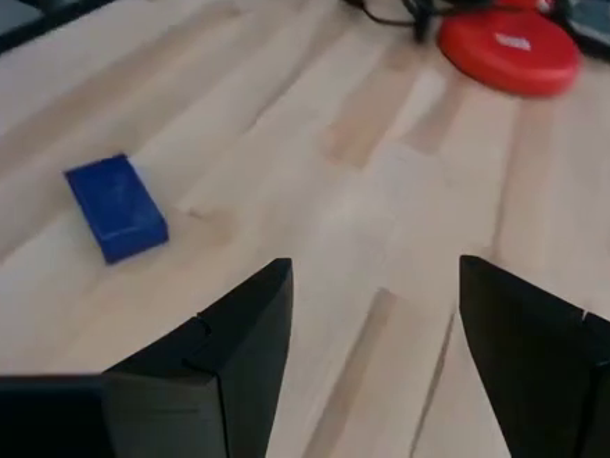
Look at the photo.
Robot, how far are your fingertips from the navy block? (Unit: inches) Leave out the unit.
7.4
